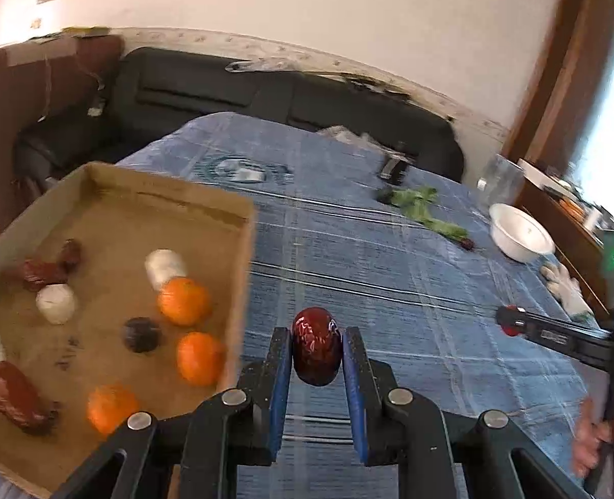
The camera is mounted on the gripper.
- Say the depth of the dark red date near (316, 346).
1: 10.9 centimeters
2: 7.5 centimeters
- 1
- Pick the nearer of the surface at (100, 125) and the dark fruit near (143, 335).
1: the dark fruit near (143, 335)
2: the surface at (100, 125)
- 1
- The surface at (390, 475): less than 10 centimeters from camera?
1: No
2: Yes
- 1
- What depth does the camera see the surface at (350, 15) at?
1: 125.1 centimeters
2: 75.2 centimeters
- 1
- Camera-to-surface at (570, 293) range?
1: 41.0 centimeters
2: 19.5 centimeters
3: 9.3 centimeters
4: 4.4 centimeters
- 1
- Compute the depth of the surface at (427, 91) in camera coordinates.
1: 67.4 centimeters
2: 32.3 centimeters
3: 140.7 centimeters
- 3
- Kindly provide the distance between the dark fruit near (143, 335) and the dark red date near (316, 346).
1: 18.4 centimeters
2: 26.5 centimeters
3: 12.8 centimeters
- 3
